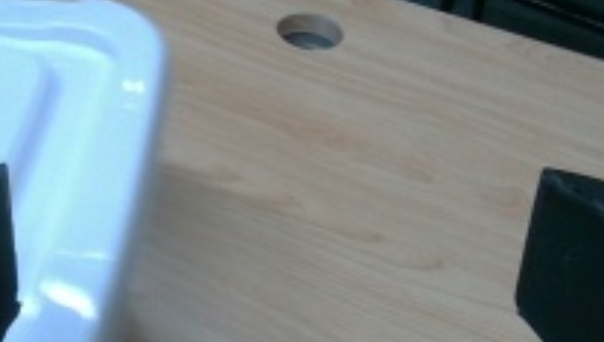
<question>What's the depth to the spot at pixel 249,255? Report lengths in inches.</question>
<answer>I'd estimate 12.7in.</answer>
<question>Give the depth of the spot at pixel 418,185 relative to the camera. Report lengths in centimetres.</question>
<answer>It's roughly 37.8cm from the lens.</answer>
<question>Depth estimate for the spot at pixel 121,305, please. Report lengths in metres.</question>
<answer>Somewhere near 0.146m.</answer>
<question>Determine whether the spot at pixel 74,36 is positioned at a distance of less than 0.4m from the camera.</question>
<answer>Yes.</answer>
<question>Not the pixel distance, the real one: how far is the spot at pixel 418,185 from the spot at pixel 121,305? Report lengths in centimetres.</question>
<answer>Close to 25.7cm.</answer>
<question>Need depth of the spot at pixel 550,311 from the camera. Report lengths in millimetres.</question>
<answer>Around 95mm.</answer>
